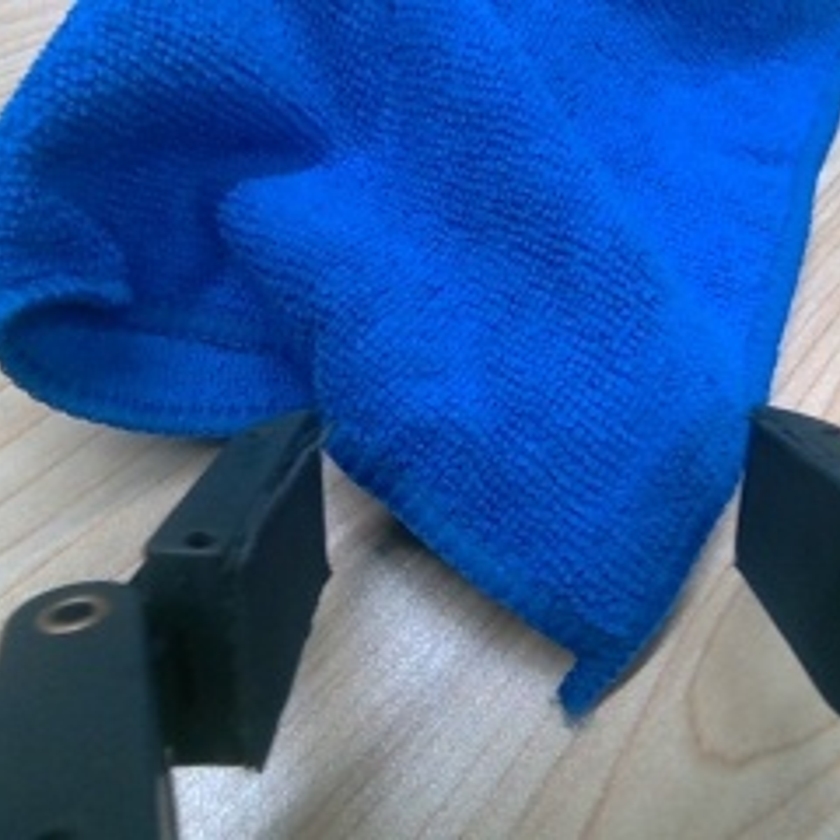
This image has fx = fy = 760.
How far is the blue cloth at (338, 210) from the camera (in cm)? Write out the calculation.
Actual size: about 10.6 cm
Edge pixels: (17, 94), (770, 367)
Size in the image = sqrt((770 - 17)^2 + (367 - 94)^2) = 801 px
Distance = focal length * actual size / size in the image = 760 * 10.6 / 801 = 10.1 cm
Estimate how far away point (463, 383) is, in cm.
9.6
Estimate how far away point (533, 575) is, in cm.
9.1
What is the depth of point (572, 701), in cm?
10.8
